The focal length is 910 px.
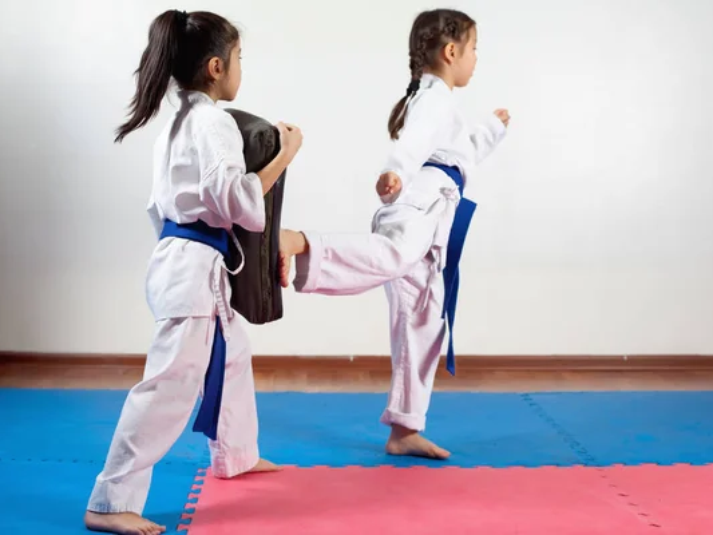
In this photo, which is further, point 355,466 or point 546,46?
point 546,46

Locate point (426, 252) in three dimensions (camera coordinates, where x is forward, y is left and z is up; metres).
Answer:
(3.11, -0.24, 0.05)

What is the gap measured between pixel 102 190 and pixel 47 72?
710 millimetres

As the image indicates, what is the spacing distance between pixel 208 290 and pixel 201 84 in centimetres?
60

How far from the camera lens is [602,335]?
5.23m

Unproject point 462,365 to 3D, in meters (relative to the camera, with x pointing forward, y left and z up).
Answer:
(5.17, -0.60, -0.56)

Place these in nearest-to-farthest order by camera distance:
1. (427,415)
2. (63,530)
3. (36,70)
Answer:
(63,530) → (427,415) → (36,70)

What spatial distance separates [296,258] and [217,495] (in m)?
0.80

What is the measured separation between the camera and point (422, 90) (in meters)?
3.35

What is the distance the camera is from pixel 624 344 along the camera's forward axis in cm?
524

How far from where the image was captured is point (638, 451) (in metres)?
3.53

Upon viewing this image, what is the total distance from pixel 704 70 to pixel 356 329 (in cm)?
244

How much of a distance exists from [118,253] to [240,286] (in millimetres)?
2645

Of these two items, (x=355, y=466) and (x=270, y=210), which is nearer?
(x=270, y=210)

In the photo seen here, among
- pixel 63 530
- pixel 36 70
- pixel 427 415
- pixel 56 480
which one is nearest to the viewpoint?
pixel 63 530

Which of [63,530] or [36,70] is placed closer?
[63,530]

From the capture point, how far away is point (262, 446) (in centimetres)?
355

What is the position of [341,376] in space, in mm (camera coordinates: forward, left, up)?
(4964, 80, -595)

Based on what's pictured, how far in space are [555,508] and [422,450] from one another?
0.68 m

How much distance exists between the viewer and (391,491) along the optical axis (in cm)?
294

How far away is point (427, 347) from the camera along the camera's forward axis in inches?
133

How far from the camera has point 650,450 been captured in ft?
11.7

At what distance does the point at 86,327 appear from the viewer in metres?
5.10
